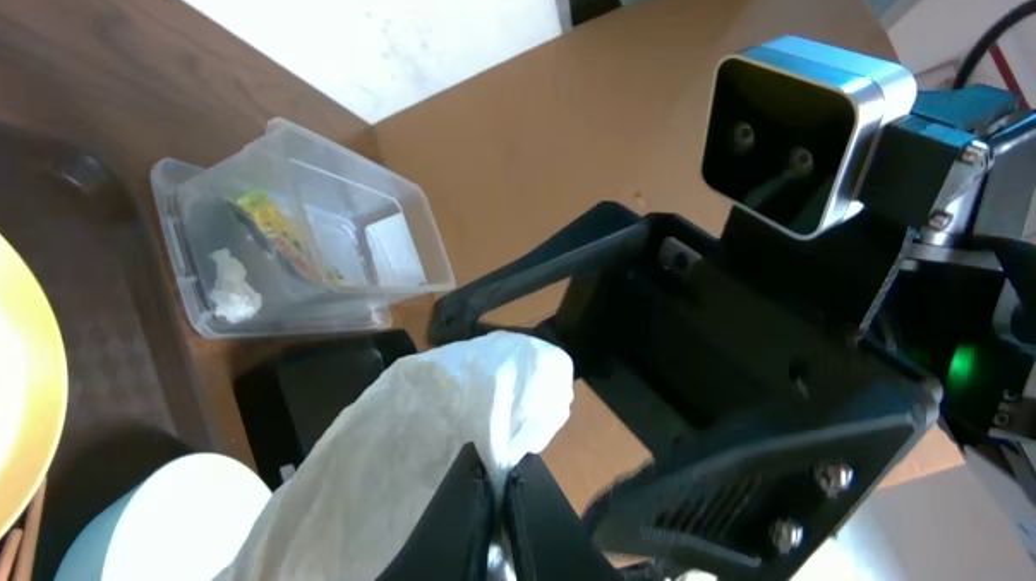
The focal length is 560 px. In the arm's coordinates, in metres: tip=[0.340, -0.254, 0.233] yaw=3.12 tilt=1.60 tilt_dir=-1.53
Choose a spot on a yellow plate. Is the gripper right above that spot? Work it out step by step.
Yellow plate: at (0, 348)
Going straight down, the gripper lands at: (486, 469)
Offset right in the picture: about -0.033 m
Offset up in the picture: about 0.146 m
Picture right, in the arm's axes = (cos(yaw), sin(yaw)) = (cos(3.12), sin(3.12)) = (-1.000, 0.022)
Picture up, in the arm's axes = (-sin(yaw), cos(yaw)) = (-0.022, -1.000)
Move = offset right * picture right + offset up * picture up = -0.033 * (-1.000, 0.022) + 0.146 * (-0.022, -1.000) = (0.030, -0.147) m
New position = tip + move = (0.340, -0.254) + (0.030, -0.147) = (0.370, -0.401) m
Distance to move = sqrt(0.030^2 + (-0.147)^2) = 0.150 m
Lined up (within 0.02 m)? 0.150 >= 0.02, so no
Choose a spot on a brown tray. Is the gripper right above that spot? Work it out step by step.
Brown tray: at (38, 187)
Going straight down, the gripper lands at: (486, 469)
Offset right in the picture: about -0.096 m
Offset up in the picture: about 0.229 m
Picture right, in the arm's axes = (cos(yaw), sin(yaw)) = (cos(3.12), sin(3.12)) = (-1.000, 0.022)
Picture up, in the arm's axes = (-sin(yaw), cos(yaw)) = (-0.022, -1.000)
Move = offset right * picture right + offset up * picture up = -0.096 * (-1.000, 0.022) + 0.229 * (-0.022, -1.000) = (0.091, -0.231) m
New position = tip + move = (0.340, -0.254) + (0.091, -0.231) = (0.431, -0.485) m
Distance to move = sqrt(0.091^2 + (-0.231)^2) = 0.248 m
Lined up (within 0.02 m)? 0.248 >= 0.02, so no
